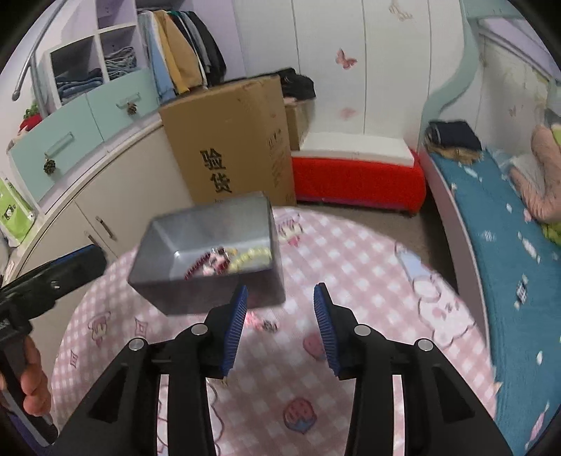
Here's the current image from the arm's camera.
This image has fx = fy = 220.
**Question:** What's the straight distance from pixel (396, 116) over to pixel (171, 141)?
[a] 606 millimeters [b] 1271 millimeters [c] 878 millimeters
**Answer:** b

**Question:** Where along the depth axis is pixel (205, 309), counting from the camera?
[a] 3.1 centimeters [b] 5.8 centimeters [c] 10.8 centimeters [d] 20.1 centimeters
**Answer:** d

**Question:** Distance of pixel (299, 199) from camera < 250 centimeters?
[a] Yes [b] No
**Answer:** a

